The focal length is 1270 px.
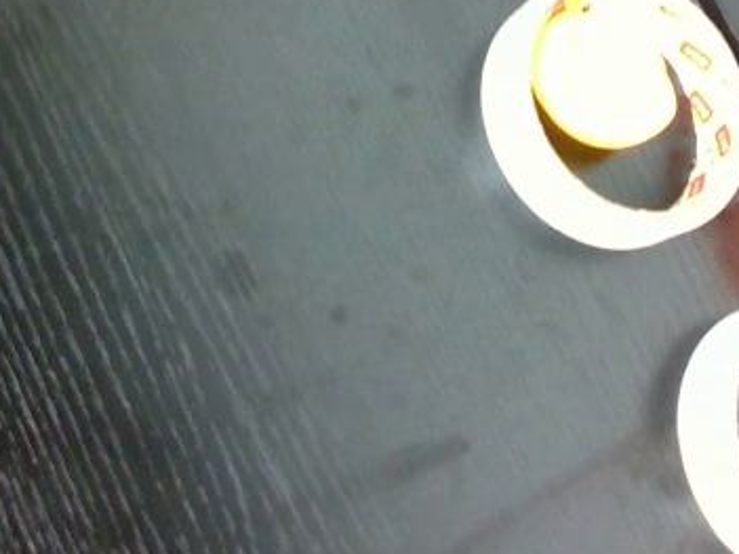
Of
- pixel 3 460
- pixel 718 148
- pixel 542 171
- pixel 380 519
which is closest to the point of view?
pixel 3 460

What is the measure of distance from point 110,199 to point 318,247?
63 mm

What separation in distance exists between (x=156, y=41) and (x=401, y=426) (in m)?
0.13

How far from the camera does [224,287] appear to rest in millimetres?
357

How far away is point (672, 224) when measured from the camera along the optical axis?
0.41 metres

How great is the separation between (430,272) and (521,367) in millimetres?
41

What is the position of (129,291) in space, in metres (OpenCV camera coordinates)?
(-0.065, 0.004, 0.346)

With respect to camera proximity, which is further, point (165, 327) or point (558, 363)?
point (558, 363)

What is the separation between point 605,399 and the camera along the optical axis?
1.323 feet

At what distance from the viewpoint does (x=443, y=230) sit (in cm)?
39.2

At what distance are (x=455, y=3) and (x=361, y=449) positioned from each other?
14.9 cm

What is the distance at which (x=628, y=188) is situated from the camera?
1.399 feet

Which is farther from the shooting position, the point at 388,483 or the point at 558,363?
the point at 558,363

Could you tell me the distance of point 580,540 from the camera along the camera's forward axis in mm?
389

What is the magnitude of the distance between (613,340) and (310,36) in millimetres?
136

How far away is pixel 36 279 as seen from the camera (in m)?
0.34

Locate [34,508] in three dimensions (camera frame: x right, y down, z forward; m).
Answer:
(-0.084, 0.058, 0.323)

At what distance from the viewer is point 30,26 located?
349 millimetres

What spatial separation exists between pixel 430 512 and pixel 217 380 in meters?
0.07

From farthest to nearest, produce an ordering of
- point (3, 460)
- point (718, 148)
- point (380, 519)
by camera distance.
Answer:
point (718, 148)
point (380, 519)
point (3, 460)

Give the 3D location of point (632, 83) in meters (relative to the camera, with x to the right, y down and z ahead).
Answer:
(0.084, -0.062, 0.408)

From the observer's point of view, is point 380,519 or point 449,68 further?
point 449,68

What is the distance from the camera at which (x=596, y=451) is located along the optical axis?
39.8cm
